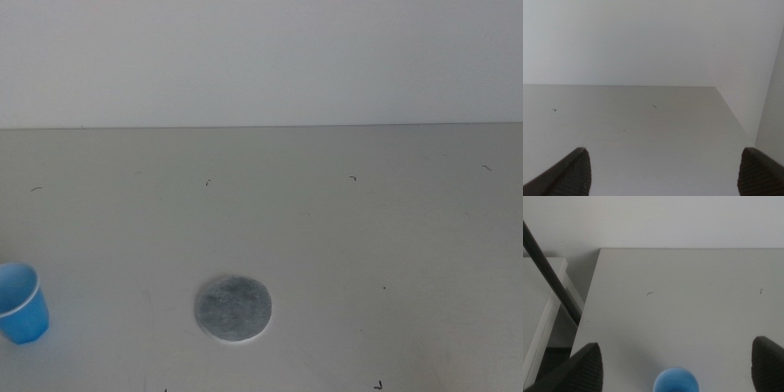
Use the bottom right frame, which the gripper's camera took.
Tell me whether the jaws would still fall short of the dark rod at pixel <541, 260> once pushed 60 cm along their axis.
no

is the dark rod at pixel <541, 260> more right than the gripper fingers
no

